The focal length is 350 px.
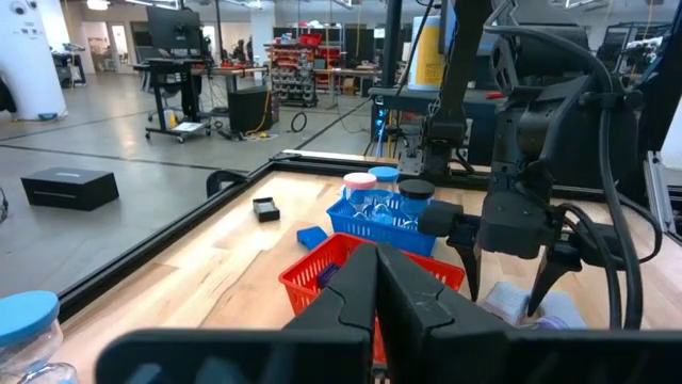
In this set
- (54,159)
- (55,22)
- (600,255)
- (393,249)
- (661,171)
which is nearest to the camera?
(393,249)

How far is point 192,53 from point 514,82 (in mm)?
4320

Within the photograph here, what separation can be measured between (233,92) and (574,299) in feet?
14.316

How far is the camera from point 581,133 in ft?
0.792

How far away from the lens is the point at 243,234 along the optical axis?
51.7 centimetres

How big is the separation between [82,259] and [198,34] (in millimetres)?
2987

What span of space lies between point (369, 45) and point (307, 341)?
555.4 centimetres

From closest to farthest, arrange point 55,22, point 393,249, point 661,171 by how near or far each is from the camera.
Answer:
point 393,249
point 661,171
point 55,22

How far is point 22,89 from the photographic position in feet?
14.812

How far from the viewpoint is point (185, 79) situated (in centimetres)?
418.3

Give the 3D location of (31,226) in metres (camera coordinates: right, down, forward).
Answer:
(-2.017, 0.203, 2.201)

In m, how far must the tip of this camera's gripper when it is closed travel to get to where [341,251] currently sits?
0.301

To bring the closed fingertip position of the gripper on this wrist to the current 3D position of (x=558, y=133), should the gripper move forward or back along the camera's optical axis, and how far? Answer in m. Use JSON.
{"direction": "forward", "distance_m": 0.134}

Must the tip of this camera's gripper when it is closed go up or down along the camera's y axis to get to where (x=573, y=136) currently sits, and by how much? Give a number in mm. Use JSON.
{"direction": "up", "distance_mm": 61}

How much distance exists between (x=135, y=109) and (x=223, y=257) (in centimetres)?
589.9

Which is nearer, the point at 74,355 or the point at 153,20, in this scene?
the point at 74,355

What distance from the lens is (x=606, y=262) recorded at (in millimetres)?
281

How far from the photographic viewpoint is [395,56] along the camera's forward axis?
112.1 centimetres

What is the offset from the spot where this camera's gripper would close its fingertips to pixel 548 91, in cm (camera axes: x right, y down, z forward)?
(15.6, -10.4, 16.9)

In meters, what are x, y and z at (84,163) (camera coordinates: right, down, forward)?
(-2.523, -0.305, 3.319)

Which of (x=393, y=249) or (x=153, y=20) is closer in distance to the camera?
(x=393, y=249)

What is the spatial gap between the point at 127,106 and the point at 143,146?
202.3cm

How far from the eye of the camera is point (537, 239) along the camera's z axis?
10.78 inches

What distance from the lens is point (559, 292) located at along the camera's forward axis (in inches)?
14.88

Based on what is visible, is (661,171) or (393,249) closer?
(393,249)

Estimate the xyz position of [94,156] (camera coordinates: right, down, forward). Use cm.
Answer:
(-258.7, -40.2, 353.7)

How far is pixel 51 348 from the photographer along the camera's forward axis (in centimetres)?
23.1
